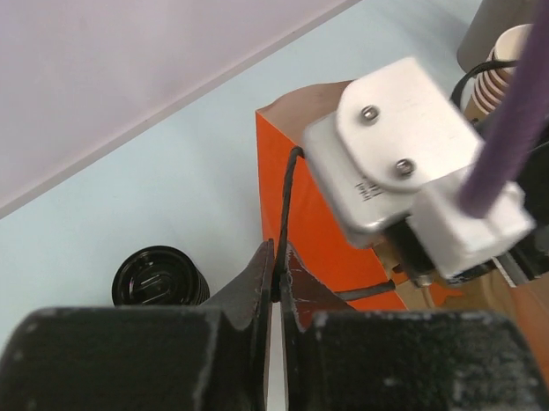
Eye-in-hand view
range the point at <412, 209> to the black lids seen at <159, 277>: 14 inches
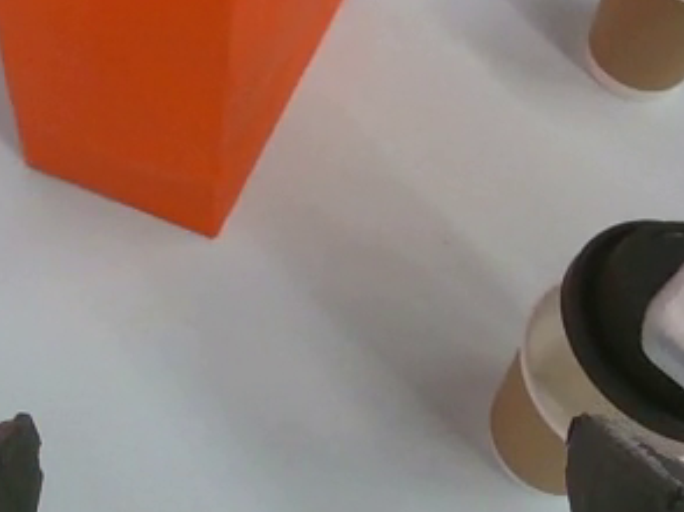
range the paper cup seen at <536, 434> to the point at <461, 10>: 12 inches
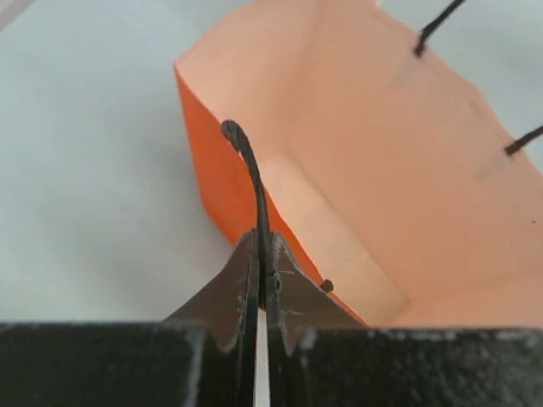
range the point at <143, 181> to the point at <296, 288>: 17 inches
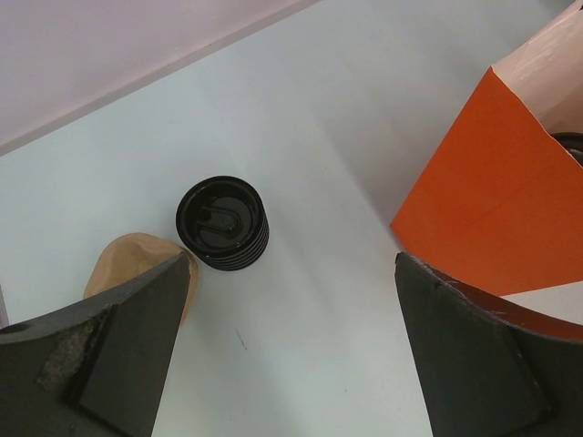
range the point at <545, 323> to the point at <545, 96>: 11 inches
